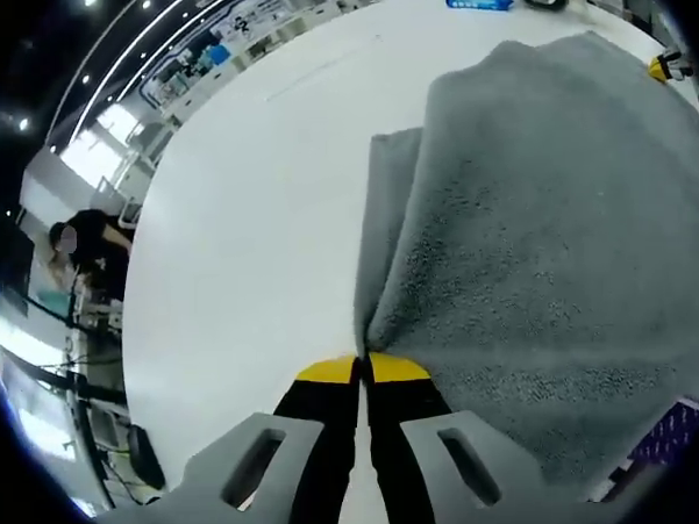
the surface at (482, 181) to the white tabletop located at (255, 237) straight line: 18.6 centimeters.
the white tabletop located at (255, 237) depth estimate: 20.9 centimeters.
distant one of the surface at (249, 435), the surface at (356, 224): The surface at (356, 224).
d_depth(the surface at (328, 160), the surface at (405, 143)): 3.2 centimeters.
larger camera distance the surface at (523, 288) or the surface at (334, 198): The surface at (334, 198).
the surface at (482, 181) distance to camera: 13.1 centimeters.
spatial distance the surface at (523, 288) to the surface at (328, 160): 18.3 centimeters.
